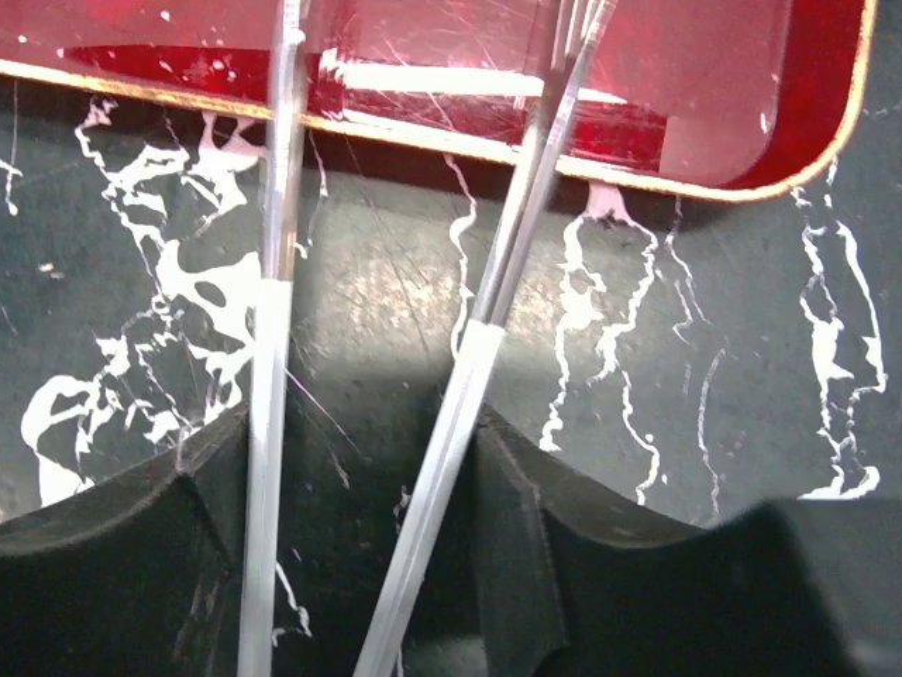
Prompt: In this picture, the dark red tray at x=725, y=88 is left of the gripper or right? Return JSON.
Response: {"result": "right"}

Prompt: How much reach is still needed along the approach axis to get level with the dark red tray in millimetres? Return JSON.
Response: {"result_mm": 69}

